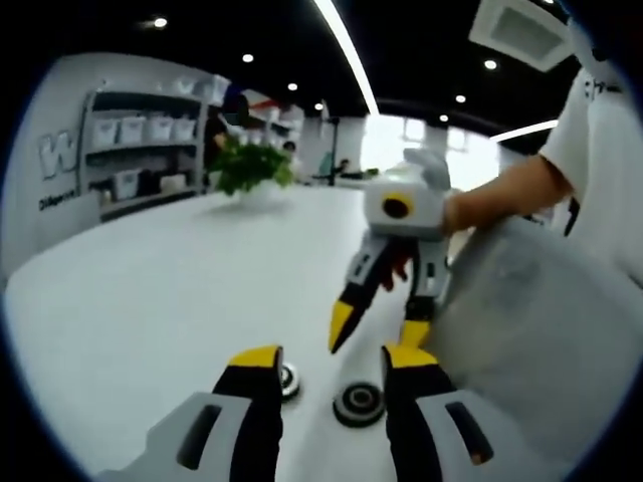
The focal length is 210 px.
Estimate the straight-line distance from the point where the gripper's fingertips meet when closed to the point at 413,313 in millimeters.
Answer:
81

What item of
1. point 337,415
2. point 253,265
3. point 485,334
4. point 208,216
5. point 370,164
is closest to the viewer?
point 337,415

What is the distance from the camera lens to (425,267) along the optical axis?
0.577 ft

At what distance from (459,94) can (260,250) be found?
4557mm

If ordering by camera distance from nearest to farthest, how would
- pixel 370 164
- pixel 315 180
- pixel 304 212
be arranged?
pixel 304 212, pixel 315 180, pixel 370 164

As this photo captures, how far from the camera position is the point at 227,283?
32.4 centimetres

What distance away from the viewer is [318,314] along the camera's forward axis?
27.9 centimetres

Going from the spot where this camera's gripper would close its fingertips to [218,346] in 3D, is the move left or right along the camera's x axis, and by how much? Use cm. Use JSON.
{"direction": "left", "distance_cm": 12.7}

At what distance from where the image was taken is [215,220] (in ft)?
2.170

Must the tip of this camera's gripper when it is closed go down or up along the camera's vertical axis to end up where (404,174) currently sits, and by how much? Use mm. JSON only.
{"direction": "up", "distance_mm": 120}

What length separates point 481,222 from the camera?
0.773 ft

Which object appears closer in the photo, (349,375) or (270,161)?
(349,375)

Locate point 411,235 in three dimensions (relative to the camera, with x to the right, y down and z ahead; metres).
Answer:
(0.080, -0.011, 0.194)

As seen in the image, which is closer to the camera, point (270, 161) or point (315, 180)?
point (270, 161)

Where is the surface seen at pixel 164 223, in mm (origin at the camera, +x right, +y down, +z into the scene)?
(-590, -87, 607)

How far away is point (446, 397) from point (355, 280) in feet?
0.500

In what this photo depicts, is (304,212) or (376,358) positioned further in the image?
(304,212)

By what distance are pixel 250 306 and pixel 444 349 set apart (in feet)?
0.886

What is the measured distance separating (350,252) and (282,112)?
409.5 centimetres

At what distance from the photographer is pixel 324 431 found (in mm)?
127

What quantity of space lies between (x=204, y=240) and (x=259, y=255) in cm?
18.7

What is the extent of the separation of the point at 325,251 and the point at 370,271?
11.36 inches

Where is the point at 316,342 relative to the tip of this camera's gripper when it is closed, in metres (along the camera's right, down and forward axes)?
(-0.016, 0.052, 0.114)

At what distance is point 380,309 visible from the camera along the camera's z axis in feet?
0.971

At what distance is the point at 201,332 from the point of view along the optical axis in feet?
0.704

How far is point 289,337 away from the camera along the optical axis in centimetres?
23.2

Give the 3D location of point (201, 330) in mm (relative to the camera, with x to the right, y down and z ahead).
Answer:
(-156, 104, 218)
